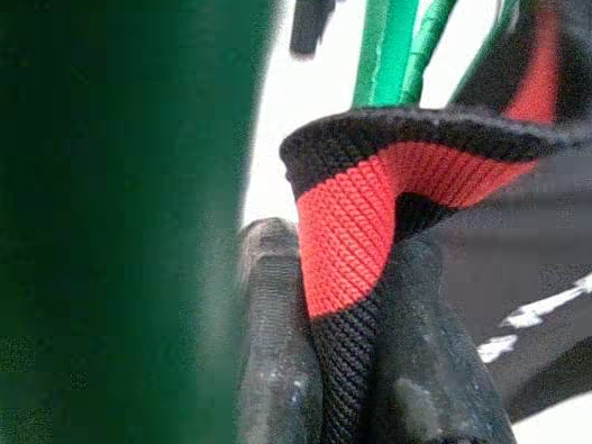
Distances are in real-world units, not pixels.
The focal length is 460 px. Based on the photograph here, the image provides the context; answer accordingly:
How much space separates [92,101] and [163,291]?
0.033 metres

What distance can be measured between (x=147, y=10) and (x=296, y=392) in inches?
2.54

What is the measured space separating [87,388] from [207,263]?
1.03 inches

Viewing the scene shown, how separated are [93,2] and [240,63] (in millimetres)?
26

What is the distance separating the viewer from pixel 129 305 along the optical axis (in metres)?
0.072

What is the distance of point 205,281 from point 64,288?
0.022 meters

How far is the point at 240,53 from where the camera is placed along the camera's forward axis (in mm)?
83

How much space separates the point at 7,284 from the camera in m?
0.072

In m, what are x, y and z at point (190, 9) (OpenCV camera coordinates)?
(-0.018, -0.036, 0.075)

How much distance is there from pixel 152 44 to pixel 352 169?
0.140 feet

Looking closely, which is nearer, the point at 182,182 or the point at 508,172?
the point at 508,172

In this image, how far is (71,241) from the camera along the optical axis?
7.2cm

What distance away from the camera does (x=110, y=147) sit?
7.3cm

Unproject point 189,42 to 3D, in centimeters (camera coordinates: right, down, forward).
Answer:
(-1.8, -3.1, 7.6)

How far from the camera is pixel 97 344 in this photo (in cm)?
7.0

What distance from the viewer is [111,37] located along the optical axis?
7.0 cm

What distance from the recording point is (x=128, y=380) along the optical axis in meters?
0.069

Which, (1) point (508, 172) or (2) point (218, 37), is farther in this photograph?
(2) point (218, 37)

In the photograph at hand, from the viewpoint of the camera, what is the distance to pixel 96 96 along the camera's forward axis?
2.81 inches

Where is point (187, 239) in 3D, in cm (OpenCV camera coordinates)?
(-1.9, 0.3, 7.8)
